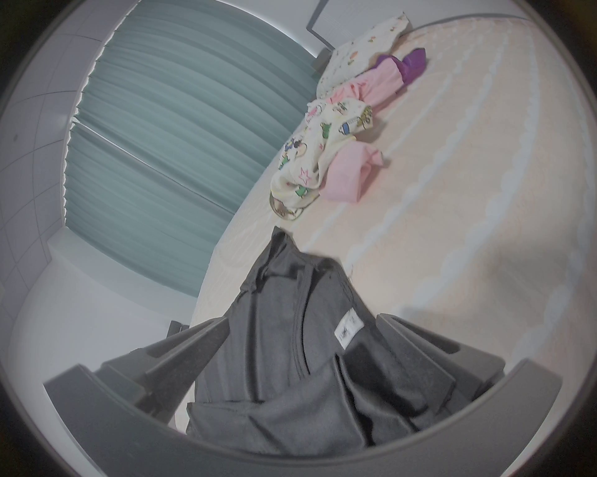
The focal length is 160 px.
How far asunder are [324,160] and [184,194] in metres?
1.729

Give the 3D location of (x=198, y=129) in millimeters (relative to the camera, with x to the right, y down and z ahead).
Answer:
(-893, -972, 1127)

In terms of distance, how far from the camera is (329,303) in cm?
16.3

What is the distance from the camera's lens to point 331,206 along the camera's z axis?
243mm

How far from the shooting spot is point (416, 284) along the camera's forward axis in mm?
105

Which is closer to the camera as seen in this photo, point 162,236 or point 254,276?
point 254,276

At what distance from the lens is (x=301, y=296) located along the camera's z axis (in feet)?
0.628

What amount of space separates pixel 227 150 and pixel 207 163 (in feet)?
0.761

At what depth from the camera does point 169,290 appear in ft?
6.412

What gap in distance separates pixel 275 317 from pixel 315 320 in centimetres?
7.9

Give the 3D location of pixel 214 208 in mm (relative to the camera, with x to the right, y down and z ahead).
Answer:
(-878, -321, 1569)

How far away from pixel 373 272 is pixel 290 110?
5.314 feet

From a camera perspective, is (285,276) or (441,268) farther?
(285,276)

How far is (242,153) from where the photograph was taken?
1345mm

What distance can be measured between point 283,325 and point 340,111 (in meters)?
0.346

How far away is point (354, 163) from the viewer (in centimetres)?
18.2

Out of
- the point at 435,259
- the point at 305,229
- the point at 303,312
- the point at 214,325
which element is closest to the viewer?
the point at 214,325

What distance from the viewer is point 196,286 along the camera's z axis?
213.4 cm

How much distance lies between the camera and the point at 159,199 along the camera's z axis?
1355mm

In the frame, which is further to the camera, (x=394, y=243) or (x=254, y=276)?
(x=254, y=276)

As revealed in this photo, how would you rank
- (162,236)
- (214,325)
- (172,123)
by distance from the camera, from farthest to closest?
(162,236) > (172,123) > (214,325)

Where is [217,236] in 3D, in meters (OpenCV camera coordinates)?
(-0.945, -0.022, 1.773)

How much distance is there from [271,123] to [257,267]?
1470 millimetres
